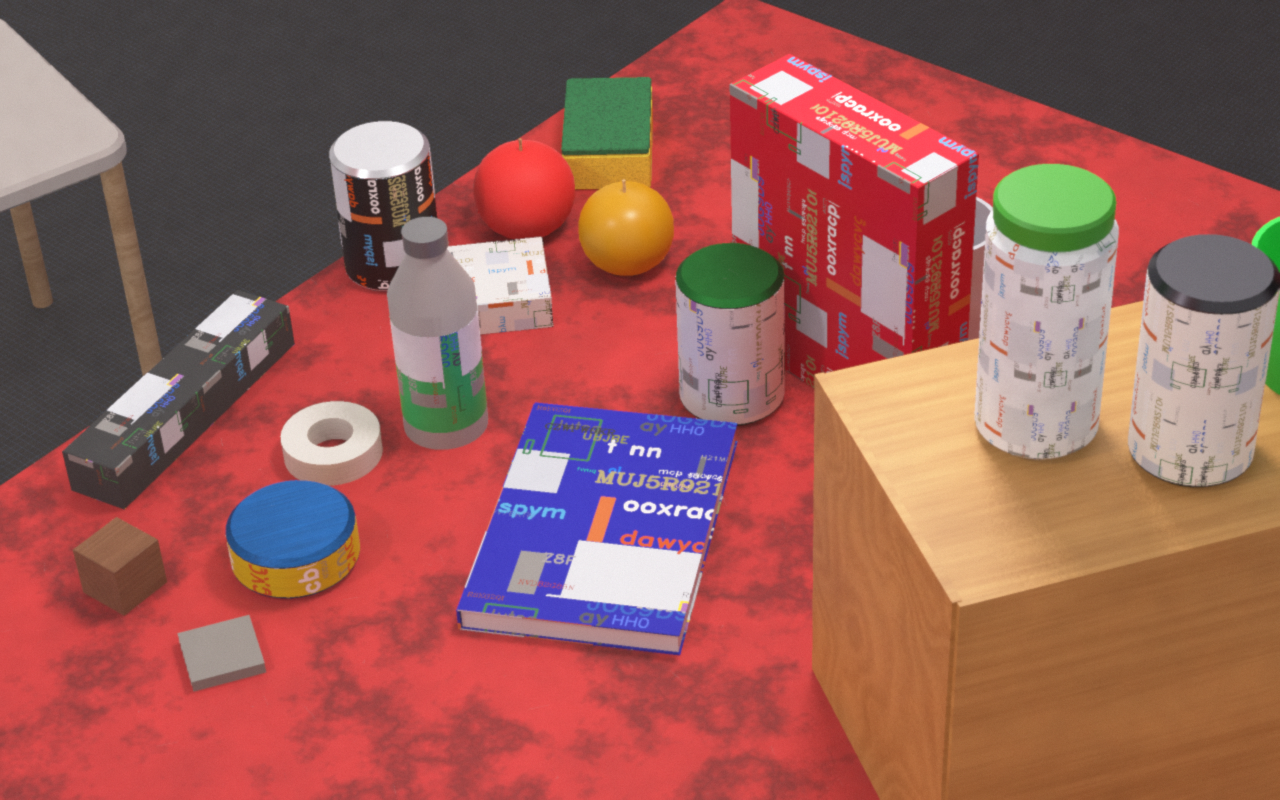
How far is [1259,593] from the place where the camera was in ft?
4.22

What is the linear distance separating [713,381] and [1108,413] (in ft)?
1.31

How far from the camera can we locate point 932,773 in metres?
1.32

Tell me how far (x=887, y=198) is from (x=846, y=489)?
0.28 meters

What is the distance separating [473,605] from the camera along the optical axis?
1.55 metres

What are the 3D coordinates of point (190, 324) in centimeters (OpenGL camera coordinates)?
(-62.7, 10.5, -340.5)

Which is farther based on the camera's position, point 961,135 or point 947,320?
point 961,135

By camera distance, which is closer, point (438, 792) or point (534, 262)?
point (438, 792)

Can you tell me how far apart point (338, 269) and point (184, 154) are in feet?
6.41

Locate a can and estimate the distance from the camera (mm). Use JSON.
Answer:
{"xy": [1202, 359], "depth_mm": 1227}

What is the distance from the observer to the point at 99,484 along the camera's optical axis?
1655mm

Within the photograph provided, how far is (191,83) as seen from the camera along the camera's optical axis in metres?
3.91

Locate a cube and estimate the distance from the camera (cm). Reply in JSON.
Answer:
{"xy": [120, 566], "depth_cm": 155.8}

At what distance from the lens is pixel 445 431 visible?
168.6 cm

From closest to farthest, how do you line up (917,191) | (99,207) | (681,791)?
(681,791)
(917,191)
(99,207)

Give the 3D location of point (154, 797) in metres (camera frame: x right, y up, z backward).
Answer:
(-0.289, -0.237, -1.455)

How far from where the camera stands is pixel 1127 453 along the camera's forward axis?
1.31 metres

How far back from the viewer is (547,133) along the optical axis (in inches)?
78.96

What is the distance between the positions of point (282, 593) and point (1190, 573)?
1.987 ft
